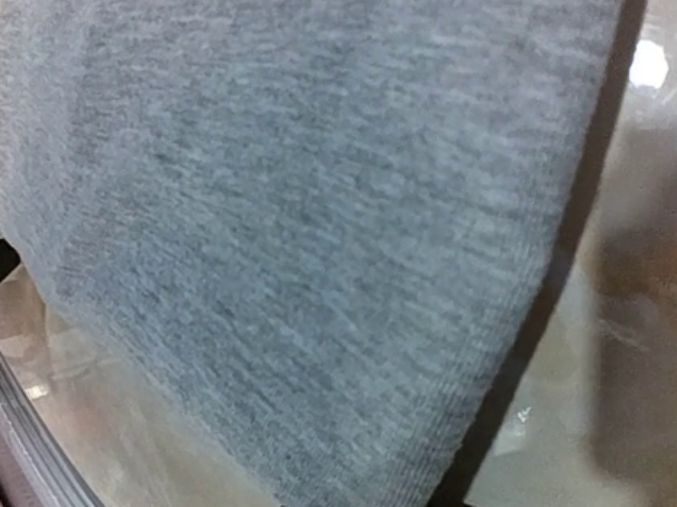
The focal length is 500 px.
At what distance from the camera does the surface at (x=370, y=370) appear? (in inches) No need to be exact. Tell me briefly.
About 3 inches.
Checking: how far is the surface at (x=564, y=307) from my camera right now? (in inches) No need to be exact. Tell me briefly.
Its depth is about 3 inches.
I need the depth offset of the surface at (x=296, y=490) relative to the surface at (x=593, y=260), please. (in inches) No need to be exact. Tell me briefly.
The surface at (x=296, y=490) sits 1 inch further back.
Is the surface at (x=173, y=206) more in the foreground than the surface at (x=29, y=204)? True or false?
True.
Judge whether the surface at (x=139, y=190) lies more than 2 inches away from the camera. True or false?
True.
